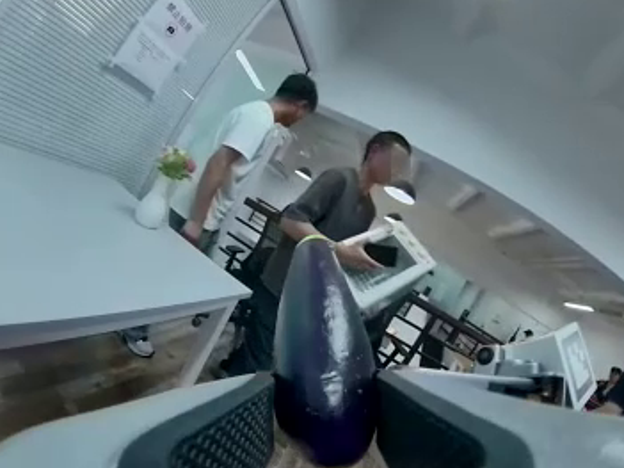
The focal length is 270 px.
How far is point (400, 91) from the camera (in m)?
2.434
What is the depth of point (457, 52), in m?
2.394
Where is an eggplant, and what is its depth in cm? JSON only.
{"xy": [324, 358], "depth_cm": 10.6}
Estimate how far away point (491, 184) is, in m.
2.198
